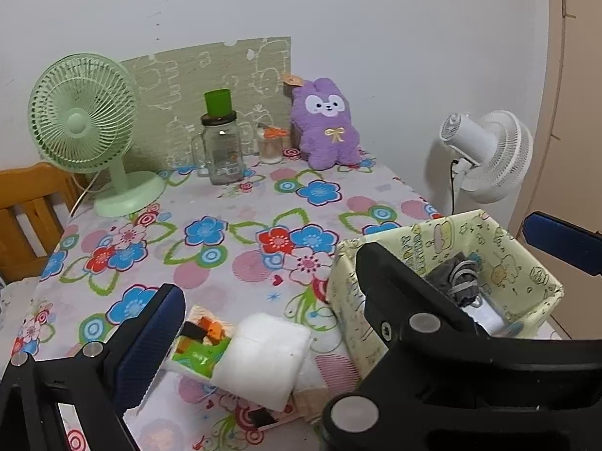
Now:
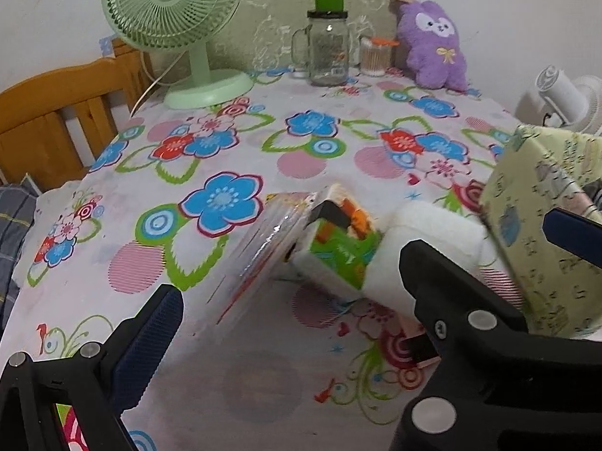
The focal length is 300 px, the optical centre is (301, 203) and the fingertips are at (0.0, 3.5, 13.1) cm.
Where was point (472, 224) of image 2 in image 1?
[299, 328]
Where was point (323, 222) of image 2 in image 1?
[183, 338]
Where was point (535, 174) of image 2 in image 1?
[346, 287]
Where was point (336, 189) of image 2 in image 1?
[195, 311]
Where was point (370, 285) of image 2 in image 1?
[216, 378]
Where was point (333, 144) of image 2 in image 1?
[218, 252]
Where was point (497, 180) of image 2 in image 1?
[332, 284]
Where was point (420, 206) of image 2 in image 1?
[257, 317]
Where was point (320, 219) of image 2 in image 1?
[180, 336]
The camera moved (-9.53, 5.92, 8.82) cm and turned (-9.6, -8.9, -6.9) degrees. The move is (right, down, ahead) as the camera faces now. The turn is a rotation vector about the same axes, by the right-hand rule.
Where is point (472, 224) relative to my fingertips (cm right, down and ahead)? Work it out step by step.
Same point in image 1: (299, 328)
Lens distortion: too large to triangulate
Depth ~ 19.5 cm
Right of the camera ~ 12.7 cm
Down from the camera ~ 1.6 cm
Offset = (right, down, depth) - fingertips = (12.7, 1.6, 19.5) - (0.0, 3.5, 13.1) = (12.7, -1.9, 6.4) cm
Would the fingertips close on that exact spot? no
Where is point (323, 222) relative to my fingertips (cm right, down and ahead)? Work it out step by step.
Same point in image 1: (183, 338)
Lens distortion: too large to triangulate
Depth ~ 18.6 cm
Right of the camera = (x - centre x) * depth / focal length = (323 - 301) * 18.6 / 300 = 1.4 cm
Down from the camera = (y - centre y) * depth / focal length = (222 - 203) * 18.6 / 300 = 1.2 cm
Offset = (right, down, depth) - fingertips = (1.4, 1.2, 18.6) - (0.0, 3.5, 13.1) = (1.4, -2.3, 5.5) cm
Would the fingertips close on that exact spot? no
